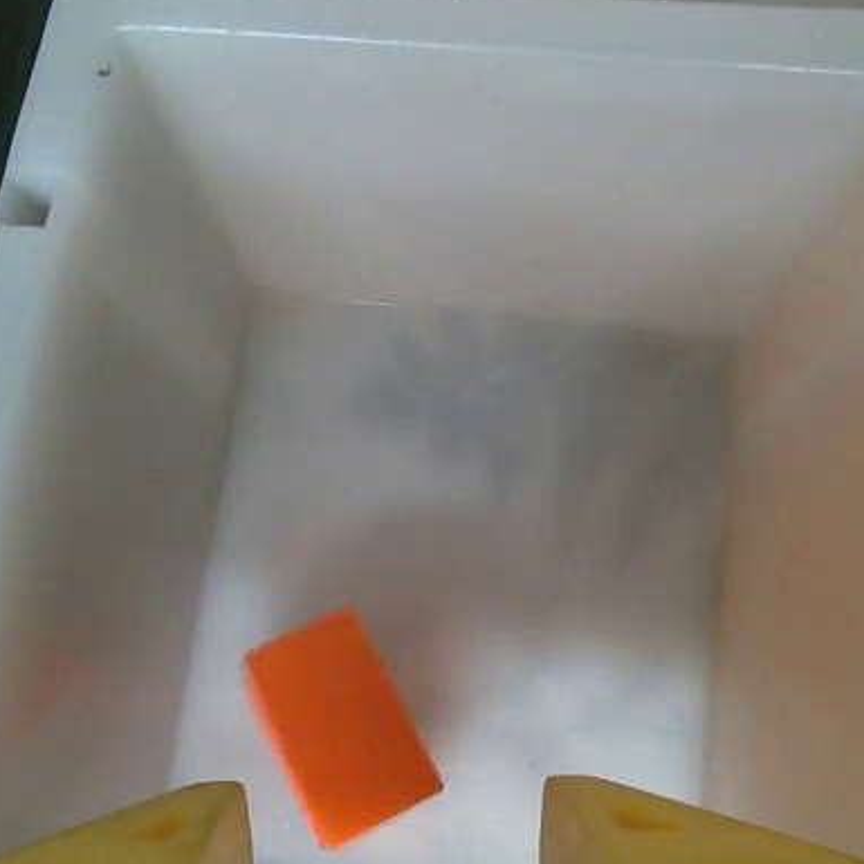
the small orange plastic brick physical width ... 2.0 cm
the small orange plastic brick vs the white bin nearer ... the small orange plastic brick
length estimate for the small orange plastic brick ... 3.2 cm
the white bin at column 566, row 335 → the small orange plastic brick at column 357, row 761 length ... 9.5 cm
